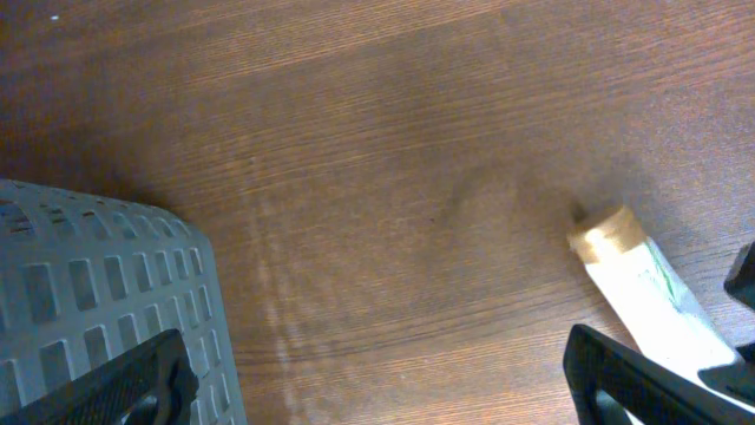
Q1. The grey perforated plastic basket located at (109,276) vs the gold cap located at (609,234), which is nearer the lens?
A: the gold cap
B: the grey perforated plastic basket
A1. B

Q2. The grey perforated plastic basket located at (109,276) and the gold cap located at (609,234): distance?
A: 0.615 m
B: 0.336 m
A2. B

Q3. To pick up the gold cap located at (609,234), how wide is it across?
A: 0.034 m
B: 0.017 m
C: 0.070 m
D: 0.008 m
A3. A

